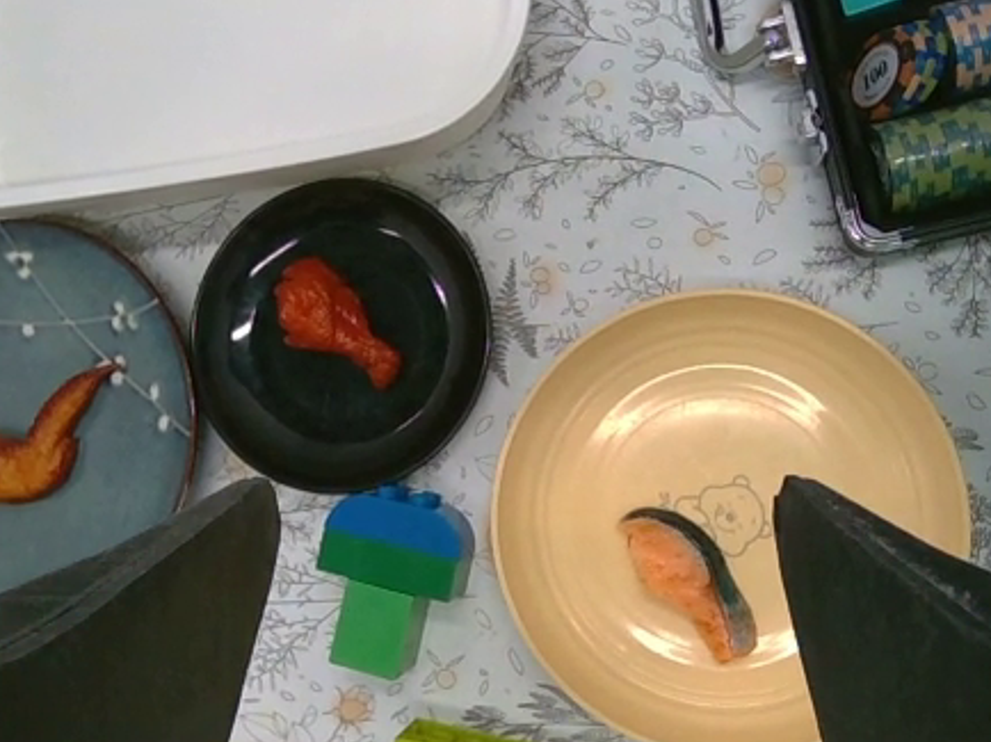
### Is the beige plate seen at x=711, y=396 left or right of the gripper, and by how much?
Right: 3.2 in.

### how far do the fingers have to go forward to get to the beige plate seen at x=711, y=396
6.9 in.

